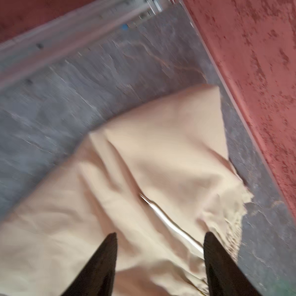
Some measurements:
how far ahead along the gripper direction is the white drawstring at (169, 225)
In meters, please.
Approximately 0.085 meters.

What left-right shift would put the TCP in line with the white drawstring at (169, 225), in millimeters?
13 millimeters right.

